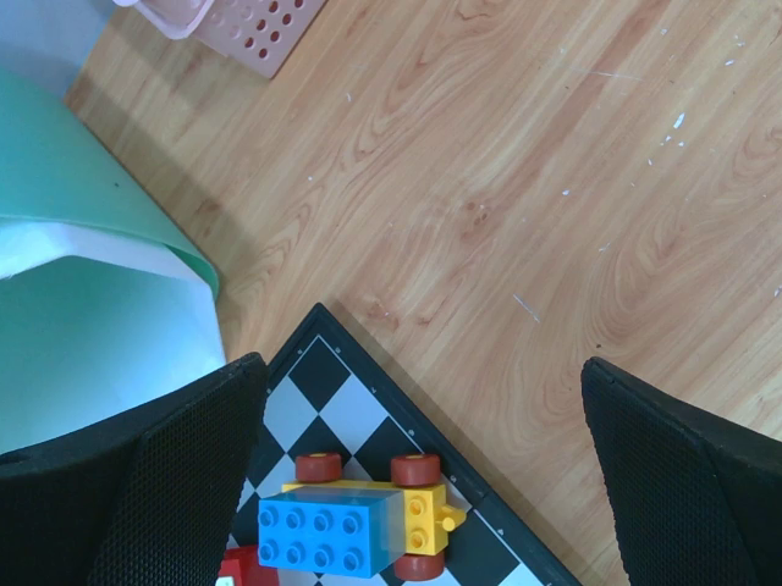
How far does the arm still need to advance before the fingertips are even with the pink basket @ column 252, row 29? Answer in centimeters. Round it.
29
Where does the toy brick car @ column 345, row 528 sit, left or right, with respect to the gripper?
left
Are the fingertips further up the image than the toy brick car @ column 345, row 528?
yes
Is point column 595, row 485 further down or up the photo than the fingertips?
down
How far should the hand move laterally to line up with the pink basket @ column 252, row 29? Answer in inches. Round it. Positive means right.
-5
